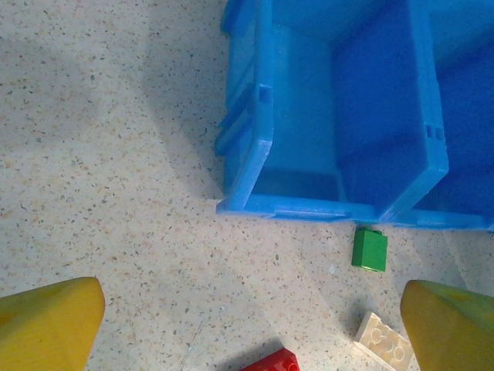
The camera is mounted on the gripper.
fingertip-to-small green brick lateral offset - 0.123 m right
fingers to the small green brick forward along the gripper's pointing direction - 0.183 m
